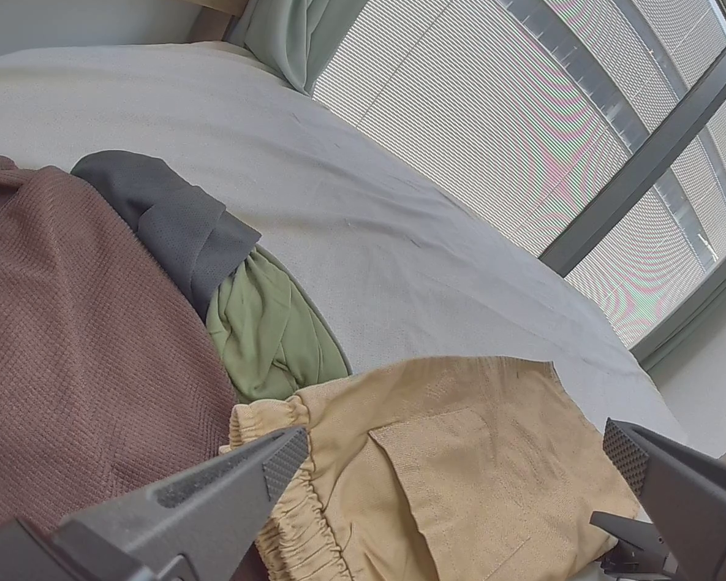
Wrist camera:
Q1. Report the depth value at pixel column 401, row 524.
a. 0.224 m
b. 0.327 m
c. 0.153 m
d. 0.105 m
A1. c

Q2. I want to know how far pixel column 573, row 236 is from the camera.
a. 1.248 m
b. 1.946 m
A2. a

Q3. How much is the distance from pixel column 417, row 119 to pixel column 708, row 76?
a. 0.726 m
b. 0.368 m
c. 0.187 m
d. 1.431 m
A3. d

